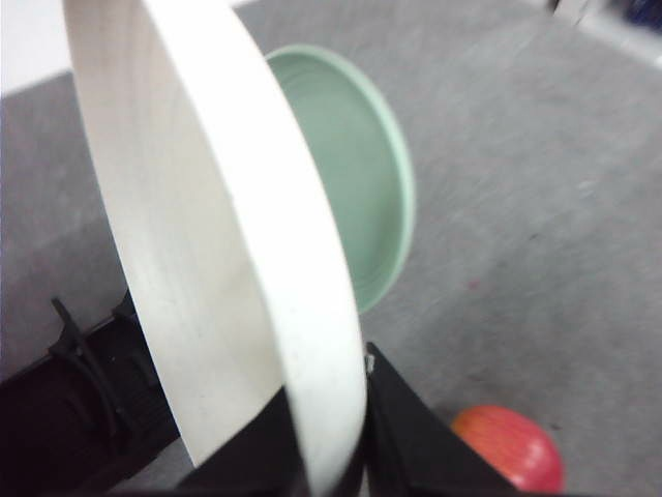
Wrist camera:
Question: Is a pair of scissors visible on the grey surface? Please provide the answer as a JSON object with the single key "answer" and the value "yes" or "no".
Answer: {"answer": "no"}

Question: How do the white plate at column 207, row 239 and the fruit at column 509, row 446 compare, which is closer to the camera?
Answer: the white plate

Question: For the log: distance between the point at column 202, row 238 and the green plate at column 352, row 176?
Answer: 17.7 cm

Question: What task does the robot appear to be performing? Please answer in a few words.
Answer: Moving a held dish

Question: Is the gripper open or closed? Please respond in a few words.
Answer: Closed on an object

